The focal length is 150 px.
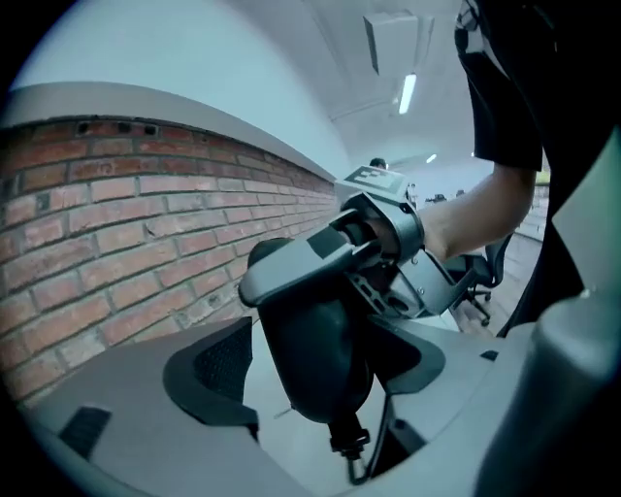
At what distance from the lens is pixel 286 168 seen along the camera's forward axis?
0.810 m

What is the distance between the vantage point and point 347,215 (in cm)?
11.8

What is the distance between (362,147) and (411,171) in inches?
64.53

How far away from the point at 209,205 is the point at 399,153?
411.3 centimetres

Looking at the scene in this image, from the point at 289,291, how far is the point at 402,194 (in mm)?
126

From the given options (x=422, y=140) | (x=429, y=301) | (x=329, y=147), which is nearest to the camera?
(x=429, y=301)

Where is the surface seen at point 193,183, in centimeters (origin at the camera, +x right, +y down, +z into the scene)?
(-33.0, -18.1, 33.3)

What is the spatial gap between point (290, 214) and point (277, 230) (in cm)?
16.6

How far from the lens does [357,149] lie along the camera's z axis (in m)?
3.023

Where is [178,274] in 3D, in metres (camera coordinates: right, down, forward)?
(-0.314, 0.063, 0.278)

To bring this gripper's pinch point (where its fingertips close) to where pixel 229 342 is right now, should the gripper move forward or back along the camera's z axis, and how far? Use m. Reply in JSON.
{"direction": "back", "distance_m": 0.065}

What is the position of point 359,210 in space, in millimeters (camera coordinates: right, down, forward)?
(42, -32, 120)

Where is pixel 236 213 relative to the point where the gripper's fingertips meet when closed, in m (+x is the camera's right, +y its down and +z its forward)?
(-0.261, -0.173, 0.356)

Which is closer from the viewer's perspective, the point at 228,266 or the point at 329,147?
the point at 228,266

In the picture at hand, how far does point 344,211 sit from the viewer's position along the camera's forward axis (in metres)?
0.120

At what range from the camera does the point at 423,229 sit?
0.104 meters

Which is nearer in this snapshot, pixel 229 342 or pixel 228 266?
pixel 229 342

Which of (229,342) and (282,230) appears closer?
(229,342)

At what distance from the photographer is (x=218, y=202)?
40.7 centimetres

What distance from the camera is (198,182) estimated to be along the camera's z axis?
13.65 inches

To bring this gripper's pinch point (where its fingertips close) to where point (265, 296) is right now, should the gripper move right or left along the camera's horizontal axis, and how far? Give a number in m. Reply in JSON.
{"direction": "left", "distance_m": 0.039}

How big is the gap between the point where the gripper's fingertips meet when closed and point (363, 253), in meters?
0.059

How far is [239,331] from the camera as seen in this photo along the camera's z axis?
51 mm

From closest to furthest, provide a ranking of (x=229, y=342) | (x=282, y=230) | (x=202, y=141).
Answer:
(x=229, y=342) → (x=202, y=141) → (x=282, y=230)

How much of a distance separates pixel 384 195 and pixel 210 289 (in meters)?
0.438

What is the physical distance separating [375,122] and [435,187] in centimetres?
230.8

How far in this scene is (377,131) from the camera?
2556 mm
